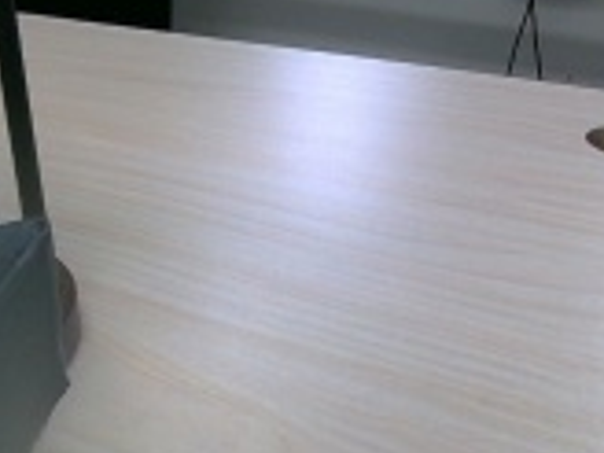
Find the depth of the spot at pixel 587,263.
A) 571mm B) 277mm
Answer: B
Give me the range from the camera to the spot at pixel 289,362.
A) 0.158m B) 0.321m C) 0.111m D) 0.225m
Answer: D
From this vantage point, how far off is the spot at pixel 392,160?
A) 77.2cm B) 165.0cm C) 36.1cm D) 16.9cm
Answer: C
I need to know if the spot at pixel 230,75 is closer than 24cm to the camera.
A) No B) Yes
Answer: A
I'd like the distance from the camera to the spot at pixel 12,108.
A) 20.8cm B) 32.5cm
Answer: A
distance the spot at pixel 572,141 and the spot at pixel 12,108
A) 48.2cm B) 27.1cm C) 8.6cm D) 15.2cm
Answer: B
